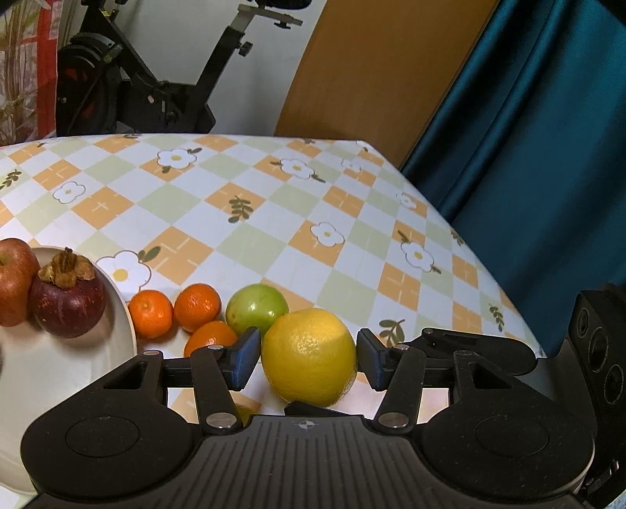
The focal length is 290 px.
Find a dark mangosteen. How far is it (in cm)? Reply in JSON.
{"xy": [69, 298], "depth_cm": 13.7}
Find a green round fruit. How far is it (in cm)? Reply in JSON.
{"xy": [256, 307], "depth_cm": 20.4}
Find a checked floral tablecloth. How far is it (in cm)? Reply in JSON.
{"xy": [274, 219], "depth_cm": 33.4}
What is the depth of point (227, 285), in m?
0.255
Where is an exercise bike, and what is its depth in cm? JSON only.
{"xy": [157, 90], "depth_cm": 62.6}
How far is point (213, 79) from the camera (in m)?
0.772
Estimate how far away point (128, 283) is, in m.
0.217
